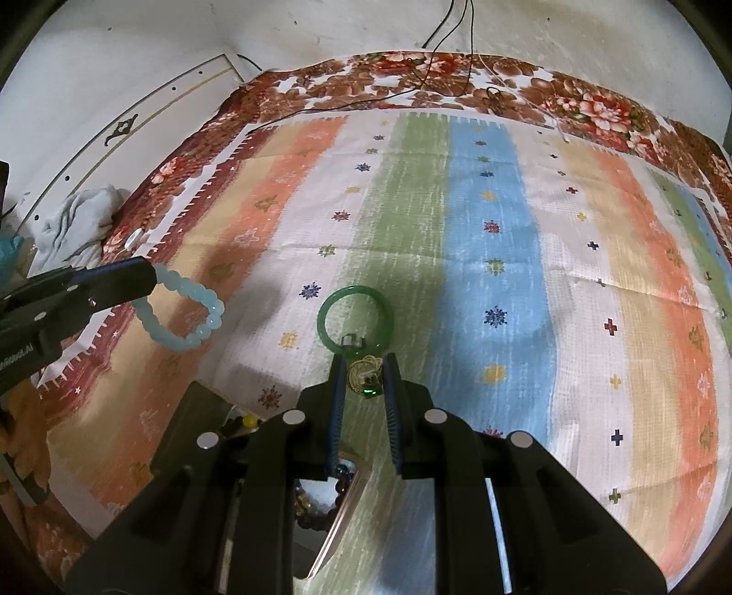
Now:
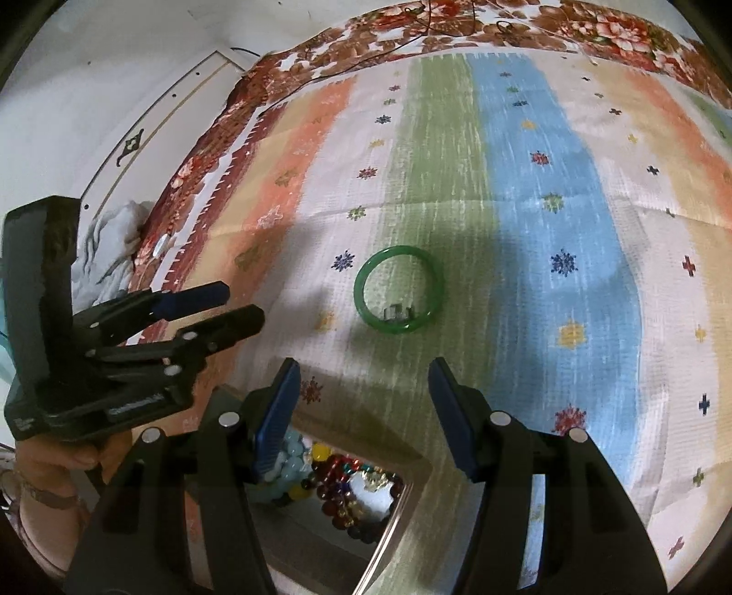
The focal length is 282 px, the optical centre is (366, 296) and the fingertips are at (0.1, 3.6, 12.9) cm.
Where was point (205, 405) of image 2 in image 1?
[177, 400]
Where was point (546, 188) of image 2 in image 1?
[492, 254]
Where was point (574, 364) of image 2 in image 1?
[495, 397]
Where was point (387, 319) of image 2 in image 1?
[343, 345]
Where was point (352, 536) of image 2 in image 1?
[302, 525]
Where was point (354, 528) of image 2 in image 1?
[305, 517]
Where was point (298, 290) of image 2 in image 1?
[265, 310]
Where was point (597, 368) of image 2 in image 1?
[513, 401]
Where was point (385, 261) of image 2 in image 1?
[346, 296]
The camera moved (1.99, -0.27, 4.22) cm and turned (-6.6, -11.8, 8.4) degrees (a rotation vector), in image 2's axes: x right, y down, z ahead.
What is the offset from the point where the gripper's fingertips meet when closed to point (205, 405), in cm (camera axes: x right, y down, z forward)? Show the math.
Match in image 1: (177, 400)
Lens distortion: too large to triangulate
Estimated depth: about 24.1 cm
Right of the camera: about -16.6 cm
Down from the camera: about 11.3 cm
From the fingertips = (right, down, depth) - fingertips = (-16.6, 11.3, 24.1) - (0.1, 3.6, 12.9) = (-16.7, 7.7, 11.2) cm
Would closing now pinch that exact spot? no
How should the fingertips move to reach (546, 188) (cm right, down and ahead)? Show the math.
Match in image 1: (492, 254)
Lens distortion: too large to triangulate
Estimated depth: about 20.4 cm
Right of the camera: about 16.4 cm
Down from the camera: about -9.8 cm
From the fingertips = (right, down, depth) - fingertips = (16.4, -9.8, 20.4) - (0.1, 3.6, 12.9) = (16.3, -13.4, 7.5) cm
Would closing now pinch that exact spot? no
